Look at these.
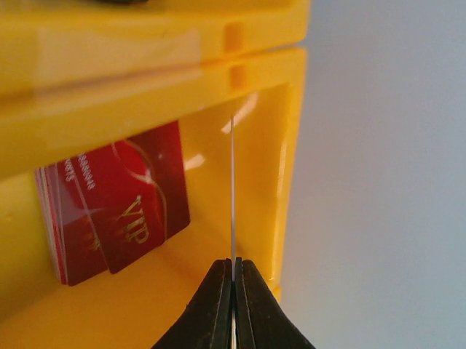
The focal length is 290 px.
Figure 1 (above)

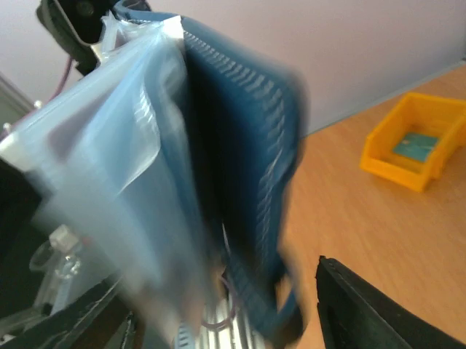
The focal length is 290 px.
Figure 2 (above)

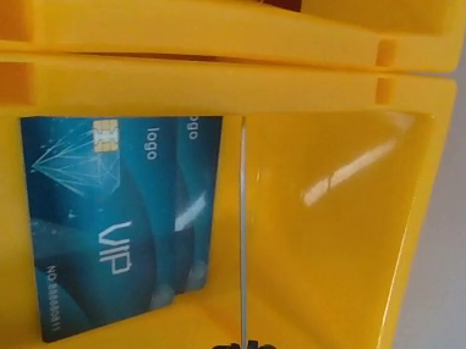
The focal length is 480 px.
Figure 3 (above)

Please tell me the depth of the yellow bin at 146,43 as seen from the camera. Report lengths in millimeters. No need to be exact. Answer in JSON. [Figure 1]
{"answer_mm": 53}
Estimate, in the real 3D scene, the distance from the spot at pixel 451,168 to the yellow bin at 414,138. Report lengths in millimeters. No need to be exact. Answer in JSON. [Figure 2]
{"answer_mm": 97}
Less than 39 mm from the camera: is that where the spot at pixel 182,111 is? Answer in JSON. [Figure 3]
{"answer": false}
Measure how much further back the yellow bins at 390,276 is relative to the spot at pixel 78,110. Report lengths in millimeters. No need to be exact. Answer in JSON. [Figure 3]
{"answer_mm": 77}
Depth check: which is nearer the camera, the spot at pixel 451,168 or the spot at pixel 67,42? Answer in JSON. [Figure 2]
{"answer": "spot at pixel 67,42"}
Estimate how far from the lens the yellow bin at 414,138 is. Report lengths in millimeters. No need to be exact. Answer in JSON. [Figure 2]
{"answer_mm": 585}
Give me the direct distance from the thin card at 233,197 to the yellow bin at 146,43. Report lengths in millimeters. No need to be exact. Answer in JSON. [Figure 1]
{"answer_mm": 92}
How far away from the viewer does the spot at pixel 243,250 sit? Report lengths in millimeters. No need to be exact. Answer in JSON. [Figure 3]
{"answer_mm": 211}
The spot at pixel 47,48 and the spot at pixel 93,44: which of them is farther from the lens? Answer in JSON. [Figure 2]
{"answer": "spot at pixel 47,48"}
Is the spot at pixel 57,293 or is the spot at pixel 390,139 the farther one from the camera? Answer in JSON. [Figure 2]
{"answer": "spot at pixel 57,293"}
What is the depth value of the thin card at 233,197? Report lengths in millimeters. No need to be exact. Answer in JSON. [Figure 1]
{"answer_mm": 136}
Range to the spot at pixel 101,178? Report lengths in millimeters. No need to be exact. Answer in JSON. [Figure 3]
{"answer_mm": 167}
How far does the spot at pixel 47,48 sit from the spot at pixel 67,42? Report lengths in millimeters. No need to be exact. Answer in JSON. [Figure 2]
{"answer_mm": 452}
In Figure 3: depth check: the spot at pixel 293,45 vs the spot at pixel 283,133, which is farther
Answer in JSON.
{"answer": "spot at pixel 283,133"}
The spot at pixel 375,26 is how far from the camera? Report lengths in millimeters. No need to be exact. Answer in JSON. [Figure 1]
{"answer_mm": 175}
